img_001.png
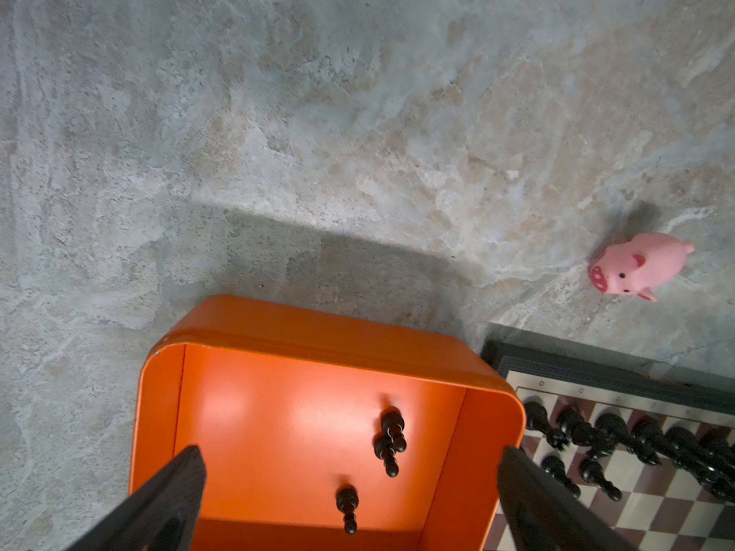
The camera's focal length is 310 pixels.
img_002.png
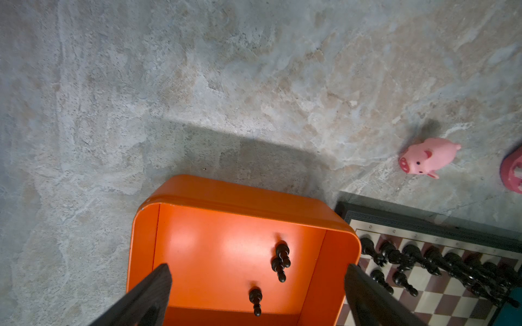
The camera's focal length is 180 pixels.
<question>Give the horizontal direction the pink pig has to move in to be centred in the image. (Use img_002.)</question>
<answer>left</answer>
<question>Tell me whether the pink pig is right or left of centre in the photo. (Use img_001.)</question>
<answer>right</answer>
